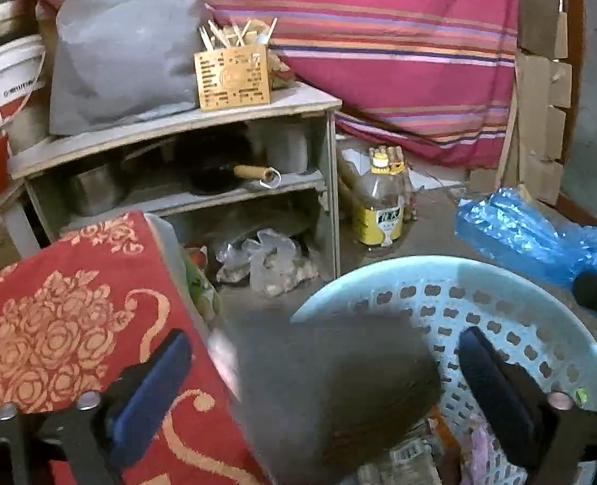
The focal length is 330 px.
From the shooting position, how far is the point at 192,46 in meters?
0.610

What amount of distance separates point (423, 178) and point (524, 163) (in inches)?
19.93

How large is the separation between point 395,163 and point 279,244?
441 millimetres

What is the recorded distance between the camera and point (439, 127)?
115.3 cm

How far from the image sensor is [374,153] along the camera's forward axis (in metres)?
1.000

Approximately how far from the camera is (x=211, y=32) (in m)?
0.626

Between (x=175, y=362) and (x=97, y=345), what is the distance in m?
0.198

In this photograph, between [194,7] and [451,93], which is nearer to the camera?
[194,7]

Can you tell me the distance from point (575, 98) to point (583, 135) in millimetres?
169

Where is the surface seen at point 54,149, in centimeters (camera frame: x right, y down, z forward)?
(-60.9, -22.5, 63.5)

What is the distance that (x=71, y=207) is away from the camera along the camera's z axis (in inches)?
29.31

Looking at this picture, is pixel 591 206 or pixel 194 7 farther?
pixel 591 206

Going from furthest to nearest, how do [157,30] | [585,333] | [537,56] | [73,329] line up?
[537,56] > [157,30] > [73,329] > [585,333]

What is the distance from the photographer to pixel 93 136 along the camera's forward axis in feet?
2.138

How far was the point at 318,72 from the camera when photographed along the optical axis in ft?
3.063

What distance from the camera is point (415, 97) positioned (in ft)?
3.468

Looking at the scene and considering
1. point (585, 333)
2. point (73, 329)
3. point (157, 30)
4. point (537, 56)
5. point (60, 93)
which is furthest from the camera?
point (537, 56)

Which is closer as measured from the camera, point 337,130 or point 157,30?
point 157,30

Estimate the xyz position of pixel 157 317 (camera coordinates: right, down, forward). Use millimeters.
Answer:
(-119, 62, 258)

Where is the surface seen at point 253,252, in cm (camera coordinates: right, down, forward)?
(-12.3, 2.6, 90.1)

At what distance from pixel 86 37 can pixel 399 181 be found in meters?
0.978

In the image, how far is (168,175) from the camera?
87.9 cm

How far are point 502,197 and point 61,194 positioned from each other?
92.6 cm
